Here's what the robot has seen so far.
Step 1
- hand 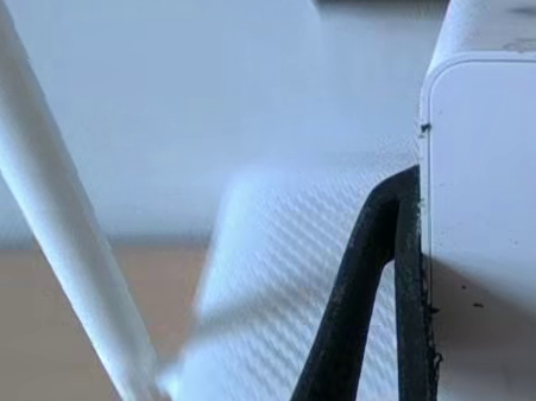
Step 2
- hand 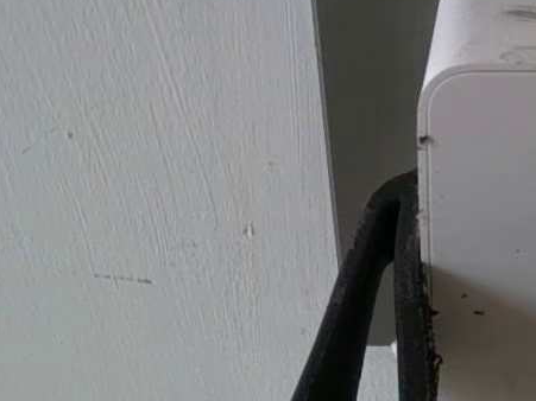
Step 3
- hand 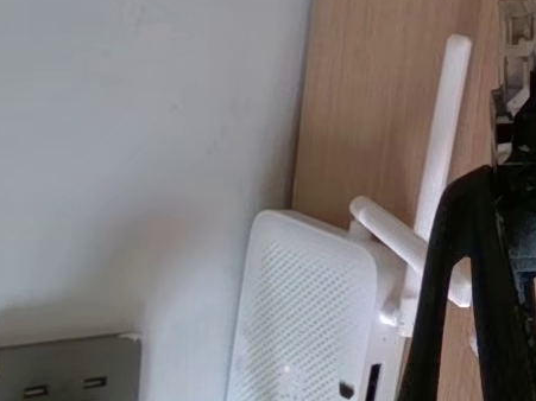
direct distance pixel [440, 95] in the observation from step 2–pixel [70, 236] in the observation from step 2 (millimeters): 113
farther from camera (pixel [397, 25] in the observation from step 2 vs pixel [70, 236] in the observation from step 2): pixel [70, 236] in the observation from step 2
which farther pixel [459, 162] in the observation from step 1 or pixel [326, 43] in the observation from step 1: pixel [326, 43] in the observation from step 1
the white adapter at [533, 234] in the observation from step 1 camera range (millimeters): 99
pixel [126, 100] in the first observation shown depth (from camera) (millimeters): 284
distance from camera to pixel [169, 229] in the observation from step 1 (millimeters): 324
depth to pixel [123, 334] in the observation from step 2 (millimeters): 194
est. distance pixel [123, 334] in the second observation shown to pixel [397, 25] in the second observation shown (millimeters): 103
